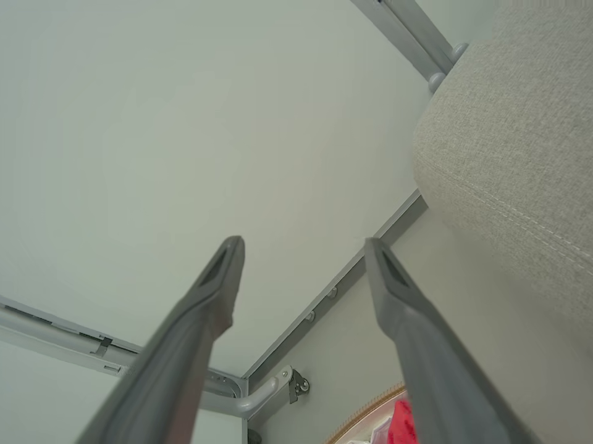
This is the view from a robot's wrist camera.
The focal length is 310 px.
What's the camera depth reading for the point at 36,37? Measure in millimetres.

approximately 476 mm

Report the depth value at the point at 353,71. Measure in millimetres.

approximately 587 mm

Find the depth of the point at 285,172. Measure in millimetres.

approximately 661 mm

